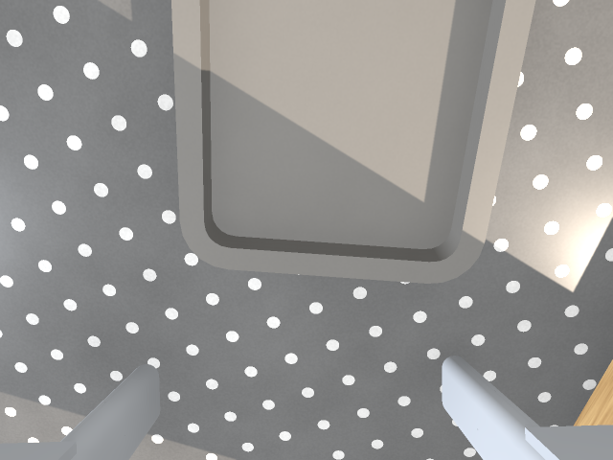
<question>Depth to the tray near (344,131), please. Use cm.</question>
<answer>Roughly 11.7 centimetres from the viewpoint.</answer>
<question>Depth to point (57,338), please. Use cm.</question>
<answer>Roughly 14.6 centimetres from the viewpoint.</answer>
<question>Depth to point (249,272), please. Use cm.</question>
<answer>Roughly 13.5 centimetres from the viewpoint.</answer>
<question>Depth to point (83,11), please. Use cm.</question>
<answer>Roughly 11.2 centimetres from the viewpoint.</answer>
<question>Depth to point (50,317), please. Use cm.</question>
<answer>Roughly 14.3 centimetres from the viewpoint.</answer>
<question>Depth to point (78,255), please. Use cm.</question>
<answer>Roughly 13.5 centimetres from the viewpoint.</answer>
